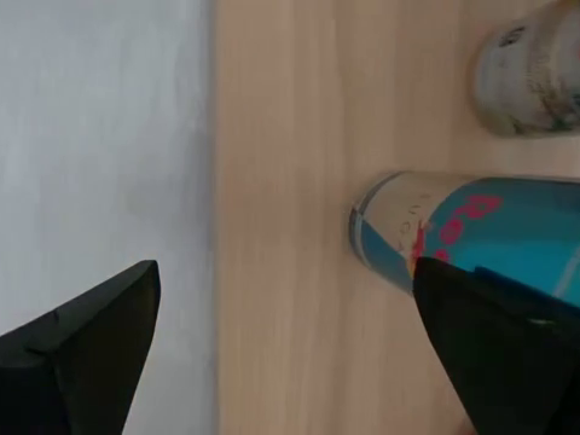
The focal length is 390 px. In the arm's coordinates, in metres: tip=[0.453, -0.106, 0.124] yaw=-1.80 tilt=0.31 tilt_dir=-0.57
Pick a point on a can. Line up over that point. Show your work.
Can: at (557, 61)
Spot straight below the gripper: (255, 245)
Offset right in the image ≈ 0.105 m
Offset up in the image ≈ 0.074 m
Image right, in the arm's axes = (cos(yaw), sin(yaw)) = (cos(-1.80), sin(-1.80)) = (-0.227, -0.974)
Image up, in the arm's axes = (-sin(yaw), cos(yaw)) = (0.974, -0.227)
Move = offset right × image right + offset up × image up = 0.105 × (-0.227, -0.974) + 0.074 × (0.974, -0.227) = (0.048, -0.119) m
New position = tip + move = (0.453, -0.106) + (0.048, -0.119) = (0.501, -0.225) m
Distance to move = √(0.048² + (-0.119)²) = 0.128 m
Lined up to begin with (within 0.02 m)? 0.128 ≥ 0.02, so no
